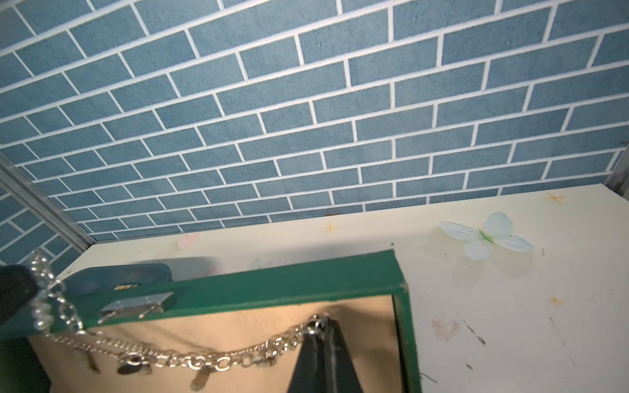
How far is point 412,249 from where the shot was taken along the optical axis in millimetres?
358

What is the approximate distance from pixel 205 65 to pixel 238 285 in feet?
1.192

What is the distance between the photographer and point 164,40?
0.328 metres

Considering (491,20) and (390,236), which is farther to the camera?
(390,236)

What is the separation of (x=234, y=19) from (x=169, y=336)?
35.8 cm

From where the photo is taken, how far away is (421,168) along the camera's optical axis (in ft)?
1.302

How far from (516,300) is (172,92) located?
573mm

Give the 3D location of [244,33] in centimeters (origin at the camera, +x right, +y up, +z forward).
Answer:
(-10.4, 22.5, 31.2)

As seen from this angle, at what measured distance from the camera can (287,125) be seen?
38.3 cm

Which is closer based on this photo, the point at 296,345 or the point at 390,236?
the point at 296,345

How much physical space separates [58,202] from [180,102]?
477 millimetres

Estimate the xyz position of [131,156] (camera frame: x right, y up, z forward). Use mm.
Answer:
(-384, 92, 454)

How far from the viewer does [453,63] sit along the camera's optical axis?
30.0 centimetres

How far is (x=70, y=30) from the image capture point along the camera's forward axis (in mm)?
332

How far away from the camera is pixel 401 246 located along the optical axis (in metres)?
0.365

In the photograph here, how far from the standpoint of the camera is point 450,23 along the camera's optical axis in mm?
275

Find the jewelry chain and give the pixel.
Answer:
(190, 362)

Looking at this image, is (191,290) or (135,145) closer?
(191,290)
